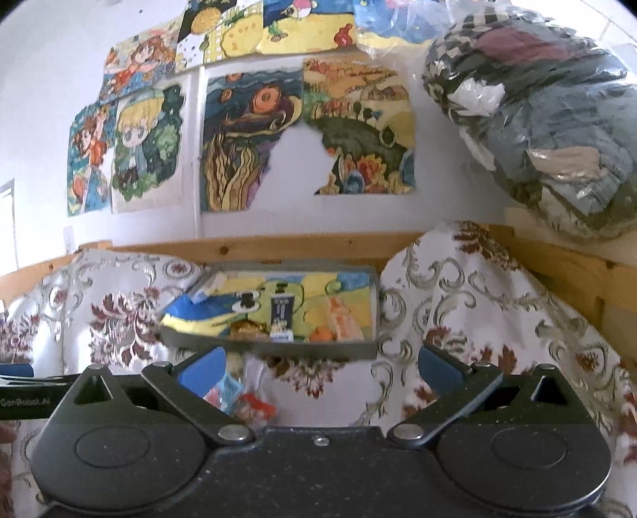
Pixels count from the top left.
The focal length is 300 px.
Out of the crumpled gold foil wrapper seen at (244, 329) and the dark blue stick sachet seen at (282, 309), the one further from the camera is the dark blue stick sachet.
Straight-line distance, the dark blue stick sachet seen at (282, 309) to the crumpled gold foil wrapper seen at (244, 329): 9.5cm.
Measured from the camera, the small orange fruit seen at (321, 334) is 41.5cm away.
The image puts point (370, 184) at a depth of 67.4cm.
Of point (87, 342) and point (197, 302), the more remote from the camera is point (197, 302).
Of the pair point (426, 419) and point (237, 171), the one farther out is point (237, 171).
Depth comparison of point (259, 354) and point (84, 149): the farther is point (84, 149).
